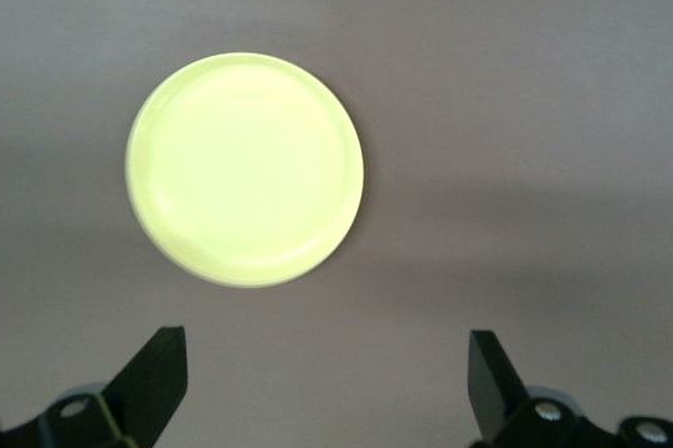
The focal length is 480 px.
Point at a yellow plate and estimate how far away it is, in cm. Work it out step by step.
Pixel: (246, 168)
Edge pixels: (126, 170), (361, 170)
Size in the image = 361 - 126 = 235 px
True size: about 18.8 cm
Depth = focal length * true size / size in the image = 480 * 18.8 / 235 = 38.4 cm
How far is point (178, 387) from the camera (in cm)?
14.3
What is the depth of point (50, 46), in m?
0.376
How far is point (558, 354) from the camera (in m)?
0.415
